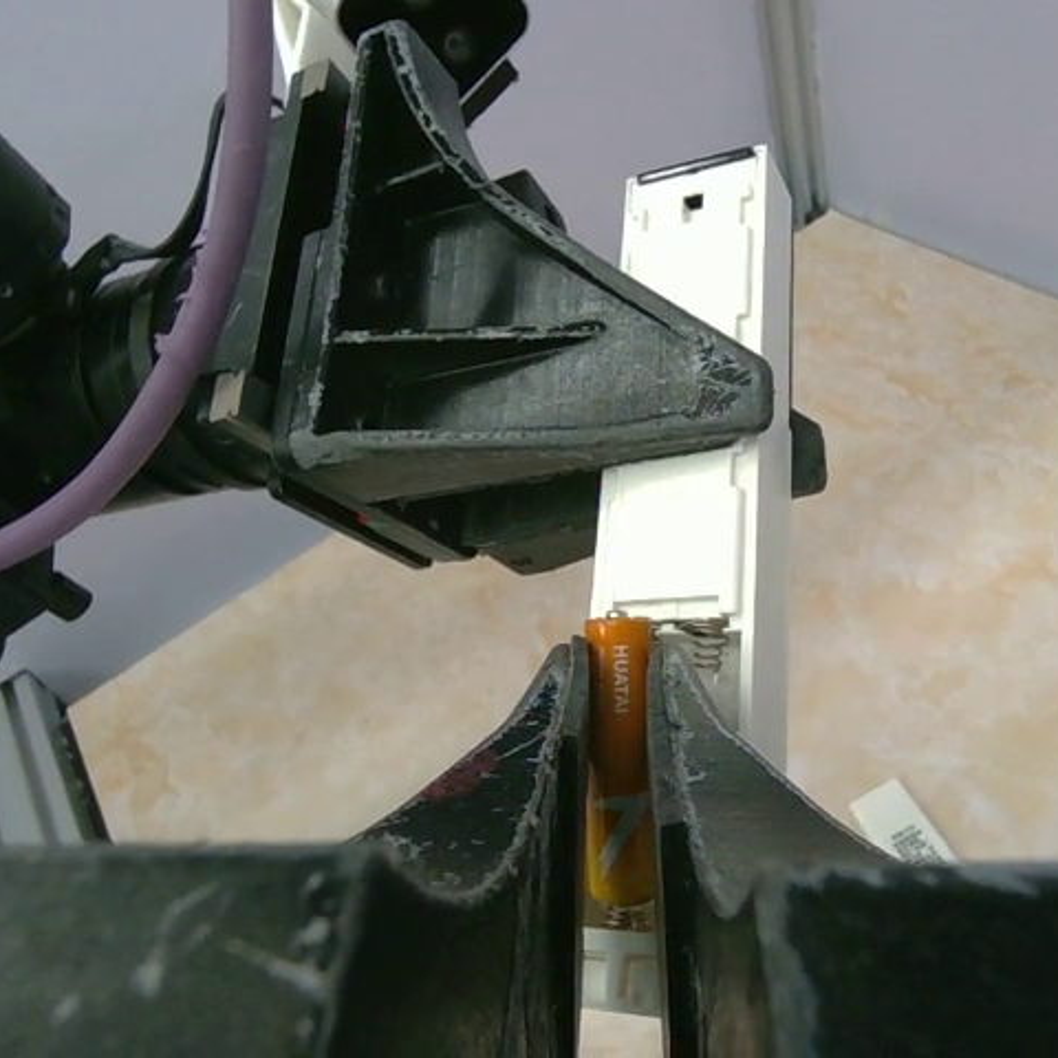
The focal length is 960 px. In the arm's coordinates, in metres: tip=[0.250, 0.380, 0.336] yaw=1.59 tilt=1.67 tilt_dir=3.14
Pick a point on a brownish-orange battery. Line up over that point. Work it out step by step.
Brownish-orange battery: at (618, 847)
Where the gripper would land: (623, 666)
Error right in the image ≈ -0.002 m
Error up in the image ≈ -0.026 m
Image right, in the arm's axes = (cos(yaw), sin(yaw)) = (cos(1.59), sin(1.59)) = (-0.019, 1.000)
Image up, in the arm's axes = (-sin(yaw), cos(yaw)) = (-1.000, -0.019)
Move = error right · image right + error up · image up = -0.002 · (-0.019, 1.000) + (-0.026) · (-1.000, -0.019) = (0.026, -0.002) m
Target = tip + move = (0.250, 0.380) + (0.026, -0.002) = (0.276, 0.378) m
Distance to move = √(0.026² + (-0.002)²) = 0.026 m
Lined up before moving (within 0.02 m)? 0.026 ≥ 0.02, so no
